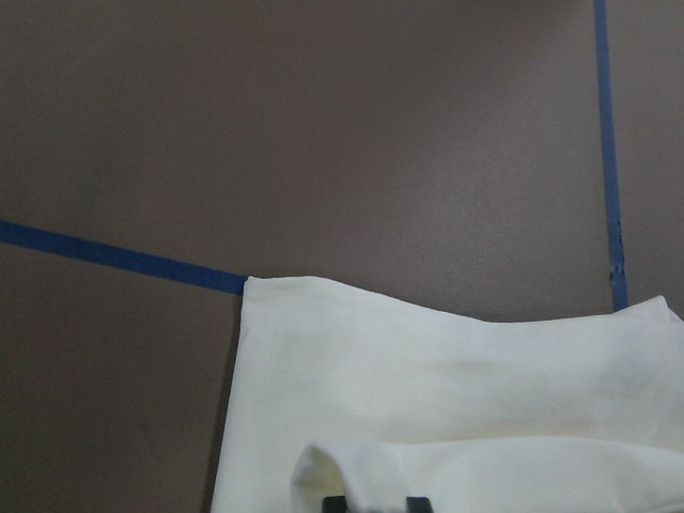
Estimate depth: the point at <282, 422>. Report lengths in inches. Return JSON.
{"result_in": 8}
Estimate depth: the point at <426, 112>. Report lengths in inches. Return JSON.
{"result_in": 12}
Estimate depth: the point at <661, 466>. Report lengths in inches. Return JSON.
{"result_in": 9}
